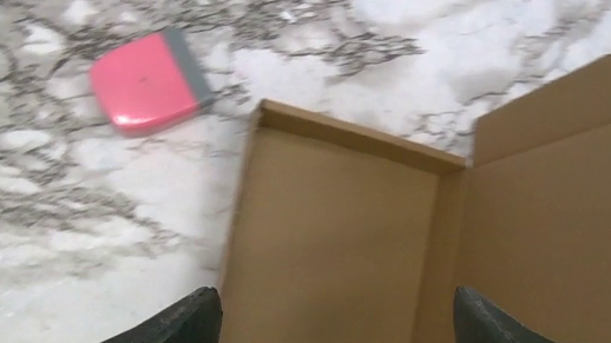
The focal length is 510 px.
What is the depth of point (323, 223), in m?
0.31
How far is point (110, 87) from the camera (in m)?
0.25
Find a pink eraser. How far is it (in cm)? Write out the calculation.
Pixel: (151, 91)
Edges: (100, 105), (197, 62)
Apparent size = sqrt((197 - 100)^2 + (105 - 62)^2) = 106 px
Actual size ≈ 5.2 cm
Distance = focal length * actual size / apparent size = 510 * 5.2 / 106 = 25.0 cm
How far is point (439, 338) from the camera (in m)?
0.30
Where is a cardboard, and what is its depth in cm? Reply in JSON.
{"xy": [569, 224], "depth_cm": 21.7}
